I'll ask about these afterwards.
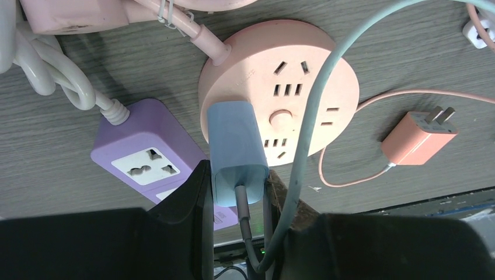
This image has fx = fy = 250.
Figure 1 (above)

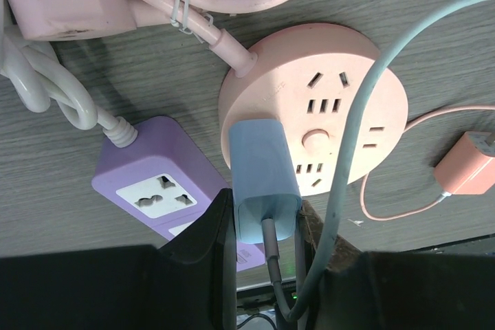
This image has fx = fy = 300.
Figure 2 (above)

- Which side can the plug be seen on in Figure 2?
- Right
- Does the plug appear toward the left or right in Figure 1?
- Right
